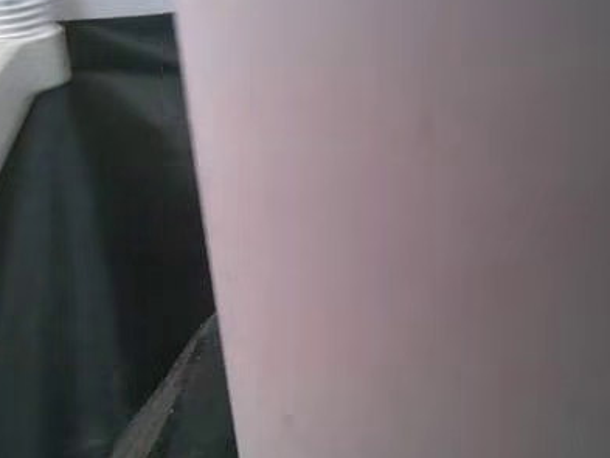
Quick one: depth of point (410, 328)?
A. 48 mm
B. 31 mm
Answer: A. 48 mm
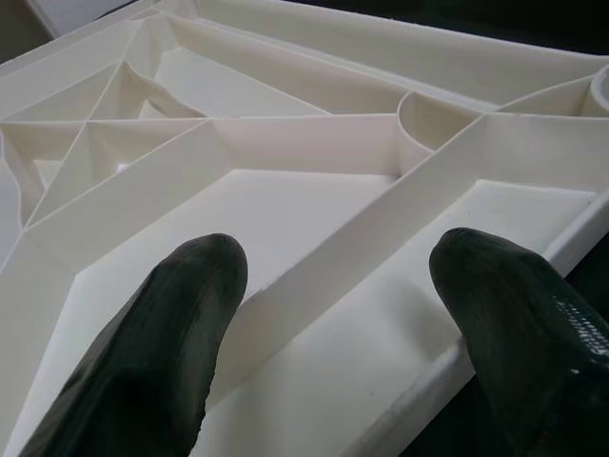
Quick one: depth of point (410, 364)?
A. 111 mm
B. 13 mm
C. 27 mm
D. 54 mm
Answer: A. 111 mm
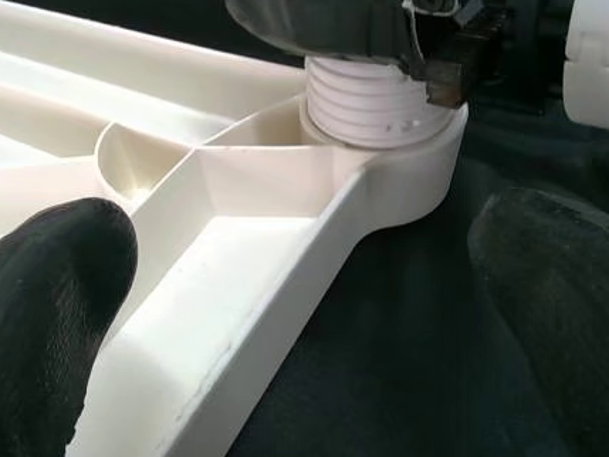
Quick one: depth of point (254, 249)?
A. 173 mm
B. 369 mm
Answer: A. 173 mm
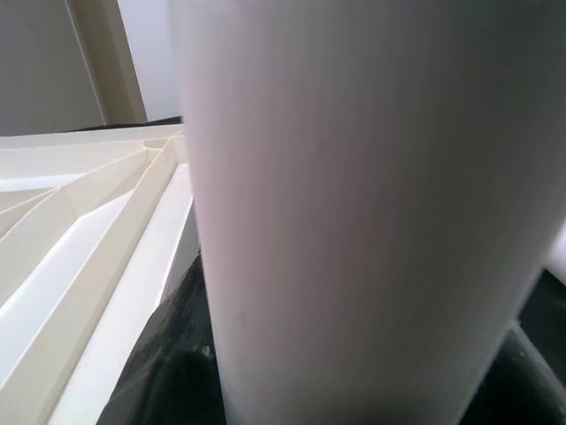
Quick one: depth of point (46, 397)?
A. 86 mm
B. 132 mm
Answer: B. 132 mm
